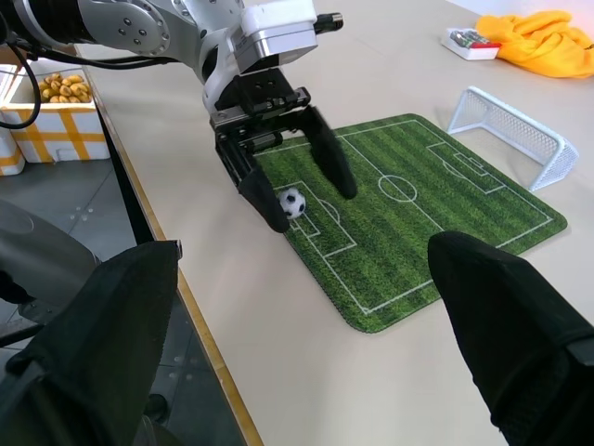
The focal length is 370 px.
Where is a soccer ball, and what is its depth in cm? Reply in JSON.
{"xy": [291, 200], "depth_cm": 27.6}
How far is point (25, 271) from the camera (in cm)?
40.9
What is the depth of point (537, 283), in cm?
6.9
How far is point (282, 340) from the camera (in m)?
0.213
